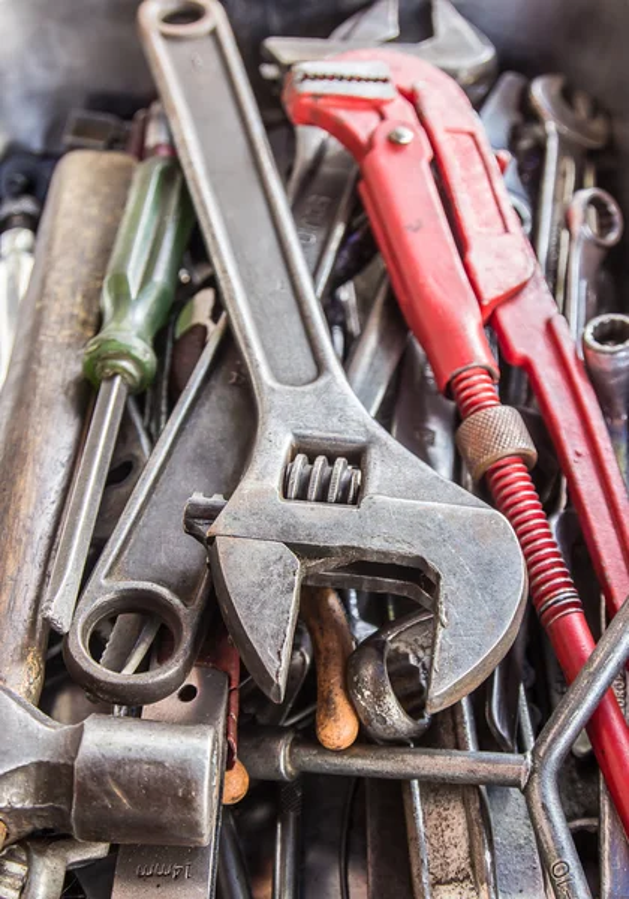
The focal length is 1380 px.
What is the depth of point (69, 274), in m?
0.545
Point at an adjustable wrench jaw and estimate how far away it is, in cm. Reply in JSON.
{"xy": [364, 547], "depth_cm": 42.1}
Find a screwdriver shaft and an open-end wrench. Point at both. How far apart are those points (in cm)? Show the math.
Screwdriver shaft: pixel (84, 505), depth ≈ 45.2 cm
Open-end wrench: pixel (560, 168), depth ≈ 62.1 cm
Gap across the image ≈ 23.6 cm
Depth gap = 62.1 - 45.2 = 16.9 cm
Distance = sqrt(gap across the image^2 + depth gap^2) = sqrt(23.6^2 + 16.9^2) = 29.0 cm
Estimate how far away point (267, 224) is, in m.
0.528
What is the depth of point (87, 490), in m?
0.456
